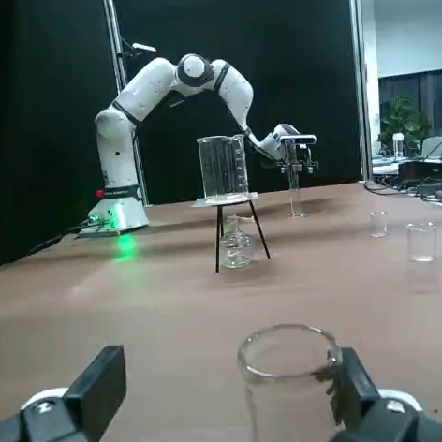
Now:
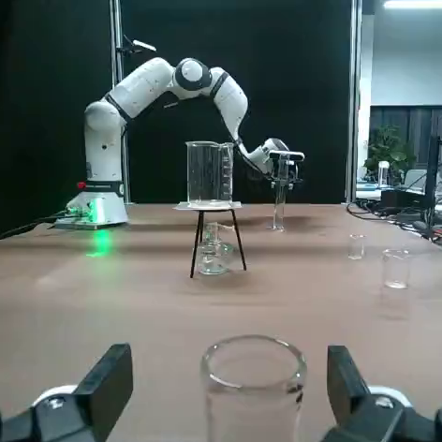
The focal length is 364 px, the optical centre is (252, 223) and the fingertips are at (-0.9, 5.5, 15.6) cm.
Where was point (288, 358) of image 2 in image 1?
[322, 344]
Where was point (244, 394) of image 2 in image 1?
[281, 383]
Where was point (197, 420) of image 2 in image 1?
[235, 412]
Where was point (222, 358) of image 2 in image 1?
[258, 350]
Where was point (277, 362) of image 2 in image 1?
[311, 350]
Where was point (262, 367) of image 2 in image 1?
[297, 355]
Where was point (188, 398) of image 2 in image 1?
[224, 391]
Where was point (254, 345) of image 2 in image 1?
[287, 334]
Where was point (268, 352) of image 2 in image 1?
[302, 340]
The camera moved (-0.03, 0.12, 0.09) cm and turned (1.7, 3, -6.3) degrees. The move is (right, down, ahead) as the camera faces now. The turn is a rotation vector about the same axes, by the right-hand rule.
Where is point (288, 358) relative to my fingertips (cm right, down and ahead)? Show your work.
Match in image 1: (322, 344)
Lens distortion: small
Without the rotation = (322, 344) rotated by (-1.7, -3, 6.3) degrees = (289, 361)
Shift in y = 361 − 358 = 3 px, too small to triangulate
Depth by eye ≈ 13.8 cm
Right of the camera = (x − centre x) × depth ÷ focal length = (288 − 252) × 13.8 ÷ 364 = 1.4 cm
Down from the camera = (y − centre y) × depth ÷ focal length = (358 − 223) × 13.8 ÷ 364 = 5.1 cm
From the fingertips = (right, down, depth) − fingertips = (1.4, 5.1, 13.8) − (-0.9, 5.5, 15.6) = (2.3, -0.4, -1.8) cm
If I closed now, would that point be between the fingertips? maybe
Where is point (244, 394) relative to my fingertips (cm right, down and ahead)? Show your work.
Match in image 1: (281, 383)
Lens distortion: small
Without the rotation = (281, 383) rotated by (-1.7, -3, 6.3) degrees = (244, 397)
Shift in y = 397 − 394 = 3 px, too small to triangulate
Depth by eye ≈ 11.5 cm
Right of the camera = (x − centre x) × depth ÷ focal length = (244 − 252) × 11.5 ÷ 364 = -0.3 cm
Down from the camera = (y − centre y) × depth ÷ focal length = (394 − 223) × 11.5 ÷ 364 = 5.4 cm
From the fingertips = (right, down, depth) − fingertips = (-0.3, 5.4, 11.5) − (-0.9, 5.5, 15.6) = (0.6, -0.1, -4.1) cm
If I closed now, would that point be between the fingertips? maybe
